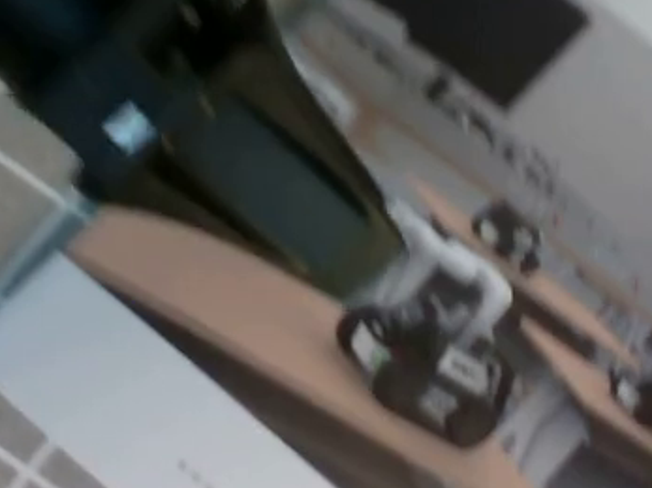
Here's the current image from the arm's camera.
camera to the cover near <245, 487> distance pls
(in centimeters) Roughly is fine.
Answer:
34 cm
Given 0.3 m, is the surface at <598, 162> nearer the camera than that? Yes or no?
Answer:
no
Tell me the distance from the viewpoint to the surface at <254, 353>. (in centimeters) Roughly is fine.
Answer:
35 cm
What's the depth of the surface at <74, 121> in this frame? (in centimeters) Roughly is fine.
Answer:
21 cm
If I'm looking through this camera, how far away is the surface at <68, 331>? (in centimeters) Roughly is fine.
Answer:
35 cm
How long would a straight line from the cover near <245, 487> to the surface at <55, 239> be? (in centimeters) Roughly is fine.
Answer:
10 cm
